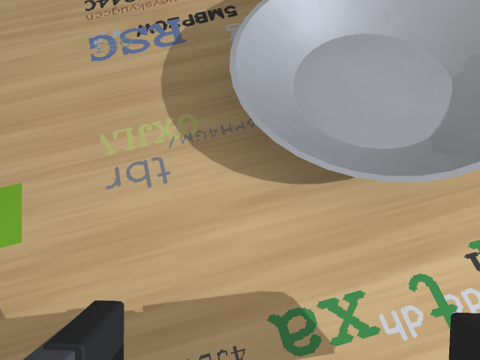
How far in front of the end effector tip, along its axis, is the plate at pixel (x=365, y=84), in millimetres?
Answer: 105mm along the approach axis.
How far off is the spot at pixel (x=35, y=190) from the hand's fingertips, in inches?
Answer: Looks like 6in.
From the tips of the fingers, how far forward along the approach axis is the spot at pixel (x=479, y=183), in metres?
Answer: The spot at pixel (x=479, y=183) is 0.07m ahead.
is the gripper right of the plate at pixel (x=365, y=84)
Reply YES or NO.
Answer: NO
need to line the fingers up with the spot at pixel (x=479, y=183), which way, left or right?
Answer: Should be right.
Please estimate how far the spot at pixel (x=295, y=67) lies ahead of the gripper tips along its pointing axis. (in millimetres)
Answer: 114mm forward.
